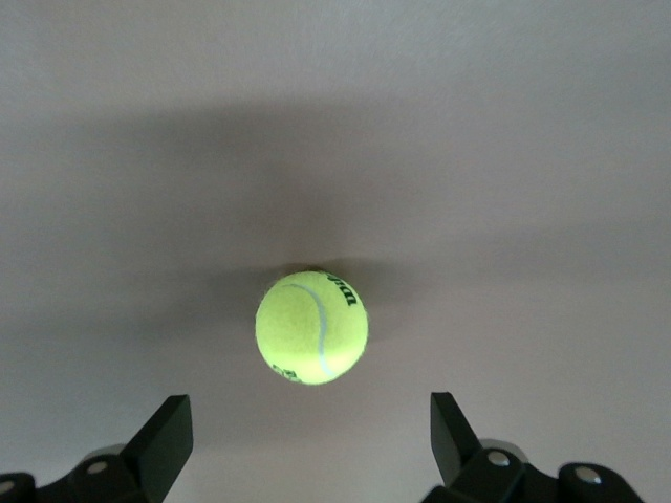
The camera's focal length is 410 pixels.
- camera range to pixel (x=275, y=197): 24.4 cm
- camera range to pixel (x=453, y=167): 23.7 cm
- camera range to pixel (x=231, y=144): 23.1 cm
- camera range to pixel (x=468, y=341): 28.6 cm
- camera range to pixel (x=104, y=340): 28.4 cm
